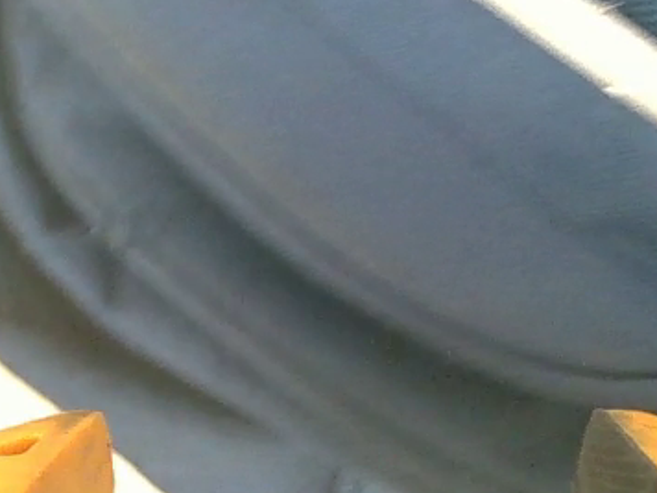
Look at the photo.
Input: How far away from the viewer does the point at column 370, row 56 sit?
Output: The point at column 370, row 56 has a depth from the camera of 12.9 cm.
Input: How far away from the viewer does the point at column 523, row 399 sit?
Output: The point at column 523, row 399 has a depth from the camera of 12.9 cm.
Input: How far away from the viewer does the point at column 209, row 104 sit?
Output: The point at column 209, row 104 has a depth from the camera of 14.1 cm.
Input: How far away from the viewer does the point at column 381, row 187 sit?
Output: The point at column 381, row 187 has a depth from the camera of 13.0 cm.
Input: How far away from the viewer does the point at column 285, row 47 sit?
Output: The point at column 285, row 47 has a depth from the camera of 13.6 cm.
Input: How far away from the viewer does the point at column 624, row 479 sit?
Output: The point at column 624, row 479 has a depth from the camera of 8.4 cm.
